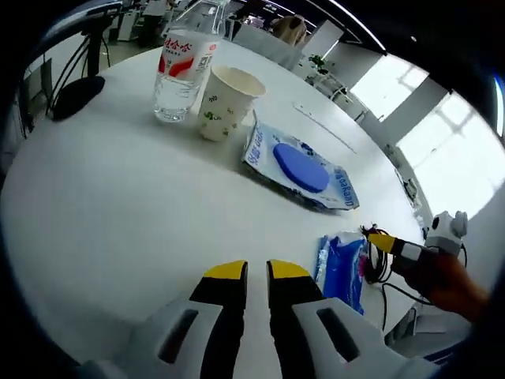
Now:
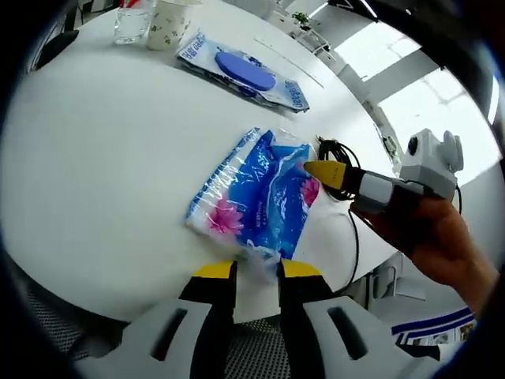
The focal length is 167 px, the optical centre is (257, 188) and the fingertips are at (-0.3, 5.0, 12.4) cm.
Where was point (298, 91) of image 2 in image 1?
[349, 186]
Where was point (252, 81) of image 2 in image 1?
[312, 185]
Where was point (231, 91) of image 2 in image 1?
[296, 203]
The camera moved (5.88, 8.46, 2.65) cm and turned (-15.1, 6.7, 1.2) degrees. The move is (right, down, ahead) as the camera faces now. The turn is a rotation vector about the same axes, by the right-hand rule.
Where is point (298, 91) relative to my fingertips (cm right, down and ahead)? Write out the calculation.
Match in image 1: (349, 186)
Lens distortion: too large to triangulate
Depth: about 24.2 cm
Right of the camera: about 6.9 cm
Down from the camera: about -16.2 cm
From the fingertips = (right, down, depth) - fingertips = (6.9, -16.2, 24.2) - (-0.3, 5.0, 12.4) = (7.2, -21.2, 11.8) cm
Between the fingers? no
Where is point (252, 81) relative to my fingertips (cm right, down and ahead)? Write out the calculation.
Match in image 1: (312, 185)
Lens distortion: too large to triangulate
Depth: about 20.1 cm
Right of the camera: about -0.8 cm
Down from the camera: about -15.0 cm
From the fingertips = (right, down, depth) - fingertips = (-0.8, -15.0, 20.1) - (-0.3, 5.0, 12.4) = (-0.5, -20.0, 7.7) cm
Between the fingers? no
